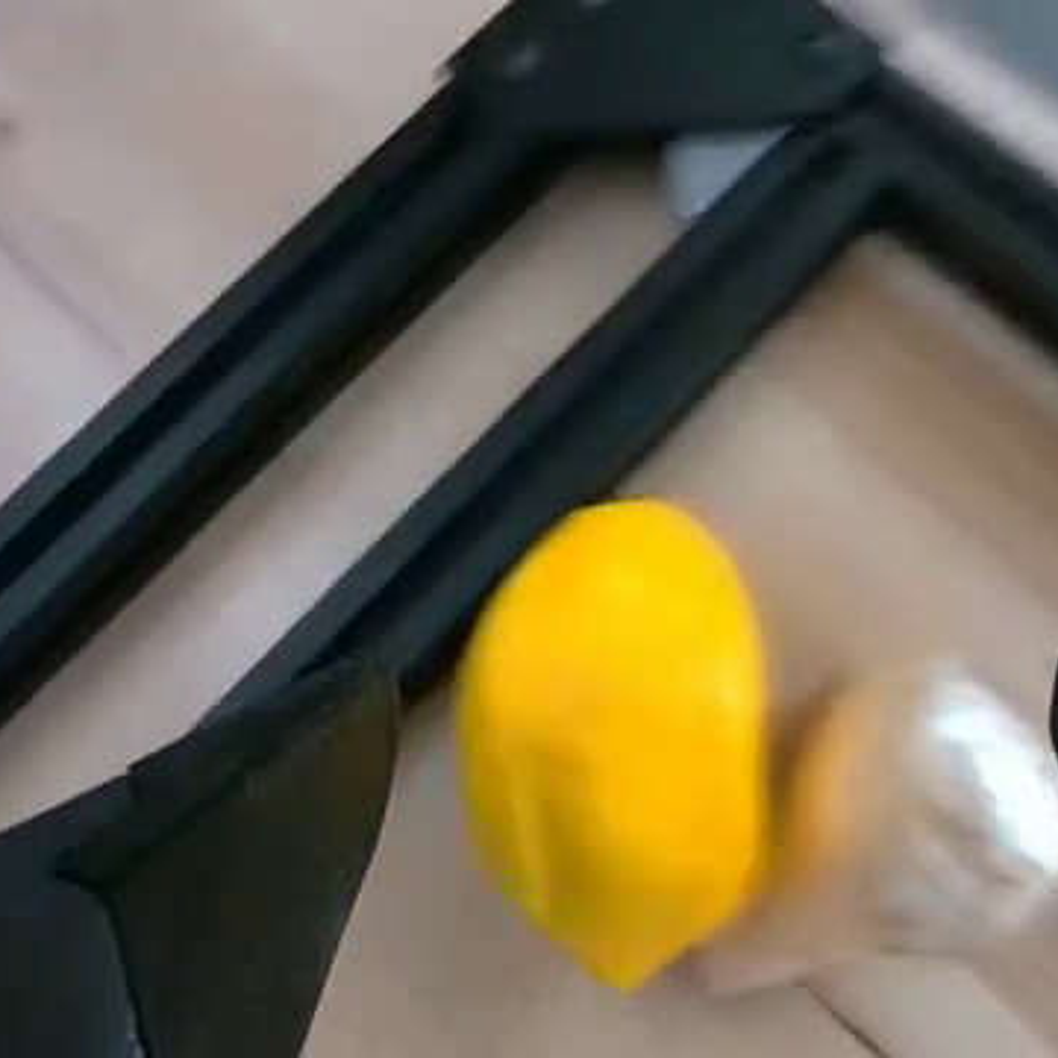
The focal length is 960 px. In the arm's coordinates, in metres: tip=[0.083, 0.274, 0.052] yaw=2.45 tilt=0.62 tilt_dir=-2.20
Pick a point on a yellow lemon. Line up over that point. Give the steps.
Yellow lemon: pixel (618, 733)
Spot straight below the gripper: (731, 719)
Offset right in the picture ~ -0.015 m
Offset up in the picture ~ -0.002 m
Picture right, in the arm's axes = (cos(yaw), sin(yaw)) = (cos(2.45), sin(2.45)) = (-0.770, 0.638)
Picture up, in the arm's axes = (-sin(yaw), cos(yaw)) = (-0.638, -0.770)
Move = offset right * picture right + offset up * picture up = -0.015 * (-0.770, 0.638) + (-0.002) * (-0.638, -0.770) = (0.013, -0.008) m
Target = tip + move = (0.083, 0.274) + (0.013, -0.008) = (0.096, 0.266) m
Length of the move = sqrt(0.013**2 + (-0.008)**2) = 0.015 m
Already lined up (within 0.02 m)? 0.015 < 0.02, so yes
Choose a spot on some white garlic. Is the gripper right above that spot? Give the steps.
White garlic: pixel (953, 809)
Spot straight below the gripper: (731, 719)
Offset right in the picture ~ 0.031 m
Offset up in the picture ~ -0.012 m
Picture right, in the arm's axes = (cos(yaw), sin(yaw)) = (cos(2.45), sin(2.45)) = (-0.770, 0.638)
Picture up, in the arm's axes = (-sin(yaw), cos(yaw)) = (-0.638, -0.770)
Move = offset right * picture right + offset up * picture up = 0.031 * (-0.770, 0.638) + (-0.012) * (-0.638, -0.770) = (-0.016, 0.029) m
Target = tip + move = (0.083, 0.274) + (-0.016, 0.029) = (0.067, 0.303) m
Length of the move = sqrt((-0.016)**2 + 0.029**2) = 0.033 m
Lined up (within 0.02 m)? 0.033 >= 0.02, so no
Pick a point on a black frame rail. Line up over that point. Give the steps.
Black frame rail: pixel (624, 371)
Spot straight below the gripper: (731, 719)
Offset right in the picture ~ -0.017 m
Offset up in the picture ~ 0.061 m
Picture right, in the arm's axes = (cos(yaw), sin(yaw)) = (cos(2.45), sin(2.45)) = (-0.770, 0.638)
Picture up, in the arm's axes = (-sin(yaw), cos(yaw)) = (-0.638, -0.770)
Move = offset right * picture right + offset up * picture up = -0.017 * (-0.770, 0.638) + 0.061 * (-0.638, -0.770) = (-0.026, -0.058) m
Target = tip + move = (0.083, 0.274) + (-0.026, -0.058) = (0.057, 0.216) m
Length of the move = sqrt((-0.026)**2 + (-0.058)**2) = 0.064 m
Already lined up (within 0.02 m)? 0.064 >= 0.02, so no
